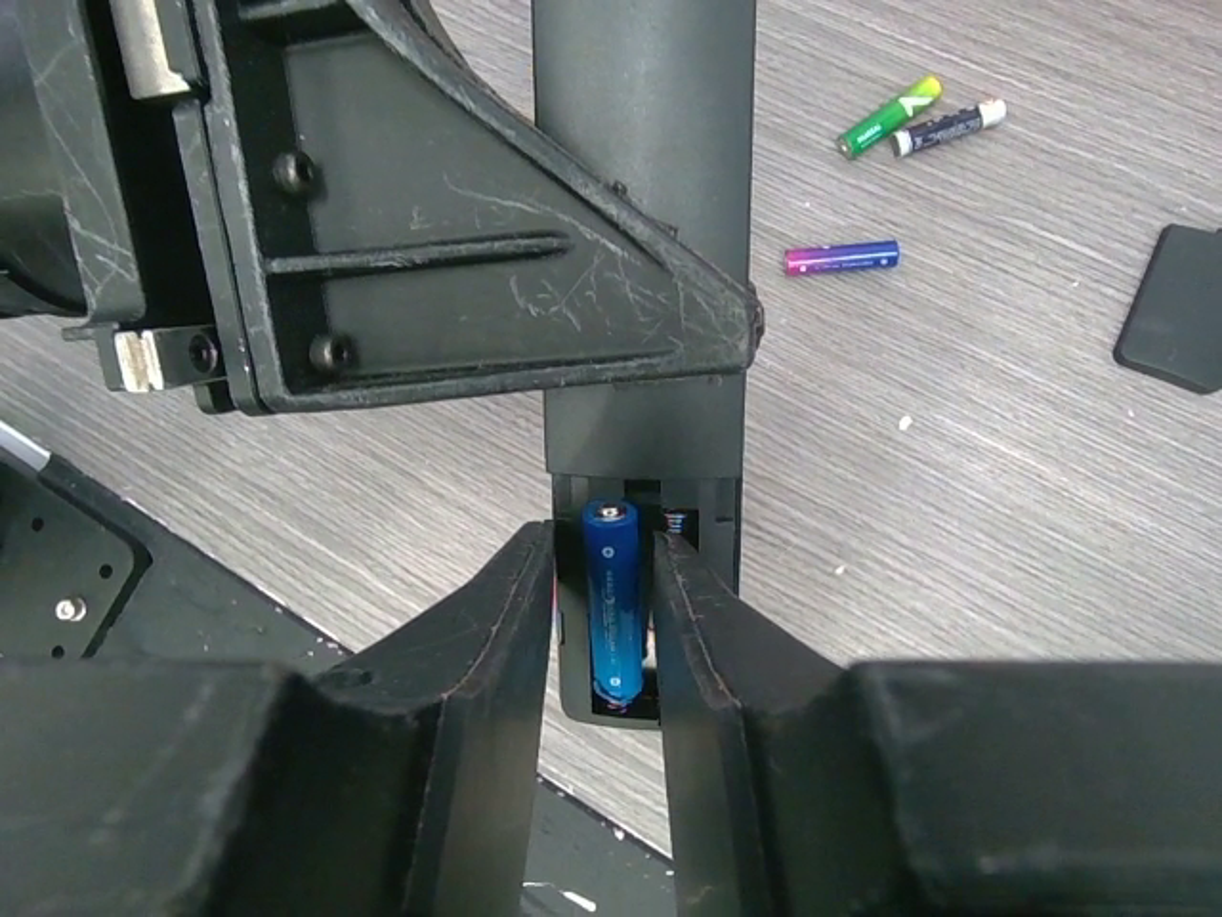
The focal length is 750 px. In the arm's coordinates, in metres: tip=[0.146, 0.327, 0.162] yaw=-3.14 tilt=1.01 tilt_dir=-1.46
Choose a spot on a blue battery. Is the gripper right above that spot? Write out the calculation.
Blue battery: pixel (608, 524)
Spot straight below the gripper: (599, 548)
Gap right in the picture ≈ 0.004 m
Gap up in the picture ≈ 0.004 m
Picture right, in the arm's axes = (cos(yaw), sin(yaw)) = (cos(-3.14), sin(-3.14)) = (-1.000, -0.002)
Picture up, in the arm's axes = (-sin(yaw), cos(yaw)) = (0.002, -1.000)
Move = gap right · picture right + gap up · picture up = 0.004 · (-1.000, -0.002) + 0.004 · (0.002, -1.000) = (-0.004, -0.004) m
Goal = tip + move = (0.146, 0.327) + (-0.004, -0.004) = (0.142, 0.323) m
Length of the move = √((-0.004)² + (-0.004)²) = 0.006 m
Lined up (within 0.02 m)? 0.006 < 0.02, so yes
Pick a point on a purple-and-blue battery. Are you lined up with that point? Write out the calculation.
Purple-and-blue battery: pixel (863, 256)
Spot straight below the gripper: (599, 548)
Gap right in the picture ≈ 0.077 m
Gap up in the picture ≈ 0.113 m
Picture right, in the arm's axes = (cos(yaw), sin(yaw)) = (cos(-3.14), sin(-3.14)) = (-1.000, -0.002)
Picture up, in the arm's axes = (-sin(yaw), cos(yaw)) = (0.002, -1.000)
Move = gap right · picture right + gap up · picture up = 0.077 · (-1.000, -0.002) + 0.113 · (0.002, -1.000) = (-0.077, -0.113) m
Goal = tip + move = (0.146, 0.327) + (-0.077, -0.113) = (0.069, 0.214) m
Length of the move = √((-0.077)² + (-0.113)²) = 0.137 m
Lined up (within 0.02 m)? 0.137 ≥ 0.02, so no
